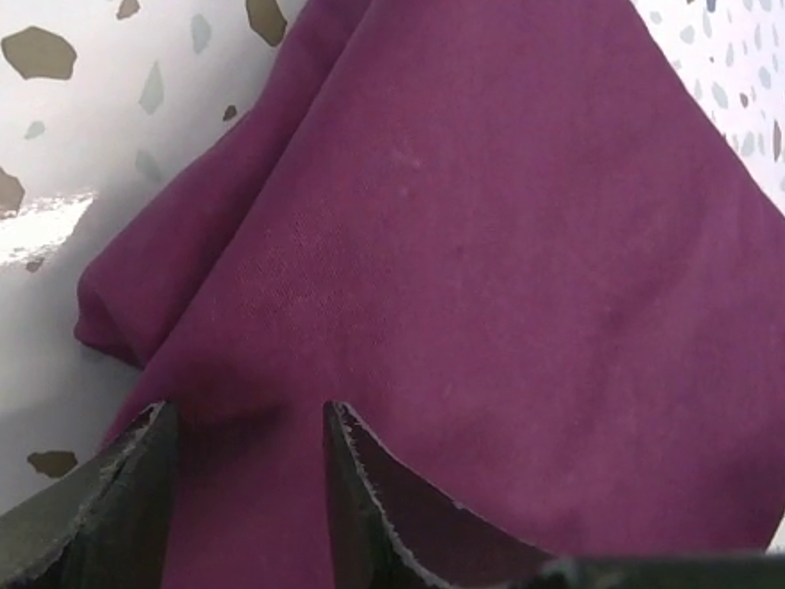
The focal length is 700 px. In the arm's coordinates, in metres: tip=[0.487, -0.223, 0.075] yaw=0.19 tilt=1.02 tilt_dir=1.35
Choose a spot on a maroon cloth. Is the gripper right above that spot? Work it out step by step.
Maroon cloth: pixel (493, 218)
Going straight down, the gripper lands at: (234, 406)
Error right in the image ≈ 0.073 m
Error up in the image ≈ 0.047 m
Image right, in the arm's axes = (cos(yaw), sin(yaw)) = (cos(0.19), sin(0.19)) = (0.982, 0.189)
Image up, in the arm's axes = (-sin(yaw), cos(yaw)) = (-0.189, 0.982)
Move = error right × image right + error up × image up = 0.073 × (0.982, 0.189) + 0.047 × (-0.189, 0.982) = (0.063, 0.060) m
New position = tip + move = (0.487, -0.223) + (0.063, 0.060) = (0.550, -0.163) m
Length of the move = √(0.063² + 0.060²) = 0.087 m
Lined up (within 0.02 m)? 0.087 ≥ 0.02, so no
